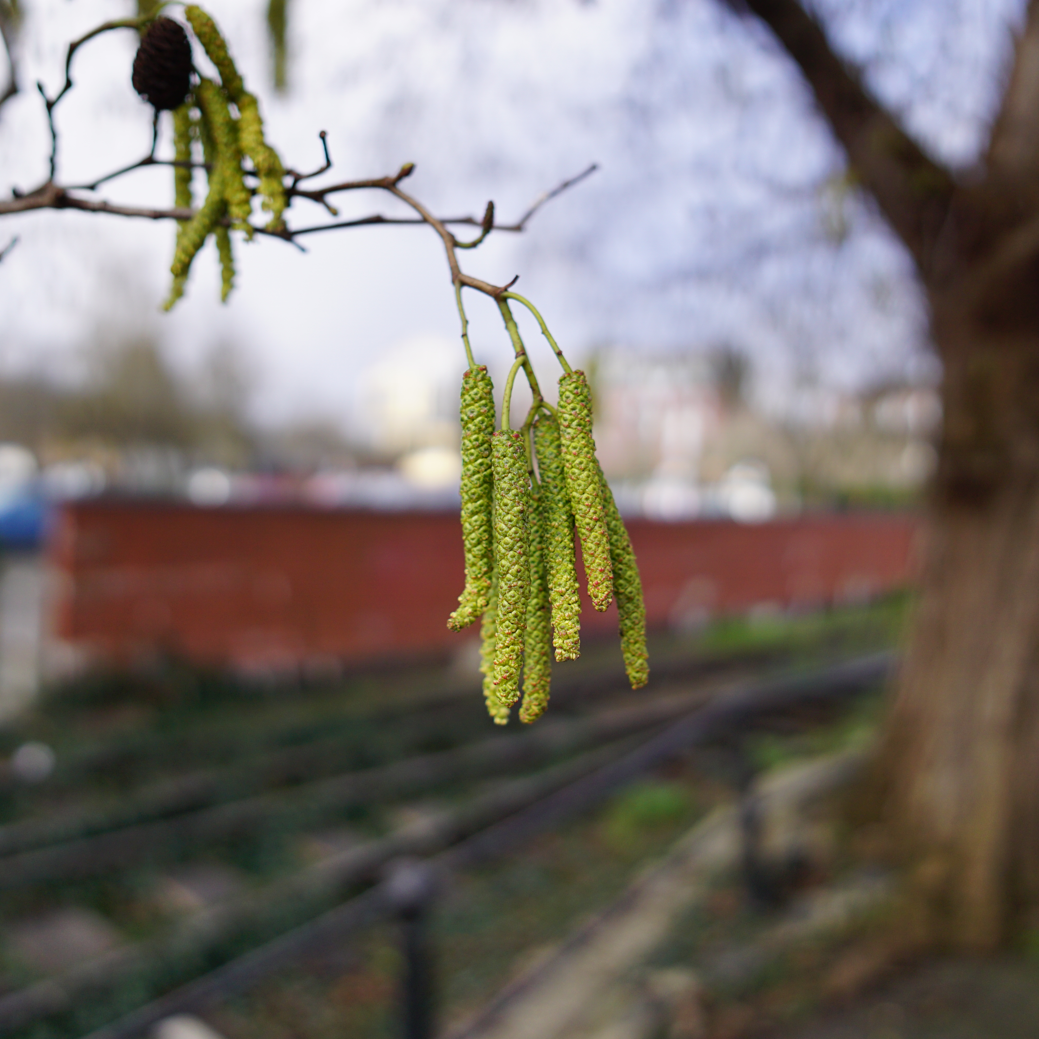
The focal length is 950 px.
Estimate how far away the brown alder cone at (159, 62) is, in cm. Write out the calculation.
Edges: (170, 18), (155, 108)
Actual span ≈ 2.5 cm
Apparent span = √((170 - 155)² + (108 - 18)²) = 91 px
Distance from the camera = focal length × actual span / apparent span = 950 × 2.5 / 91 = 26.1 cm
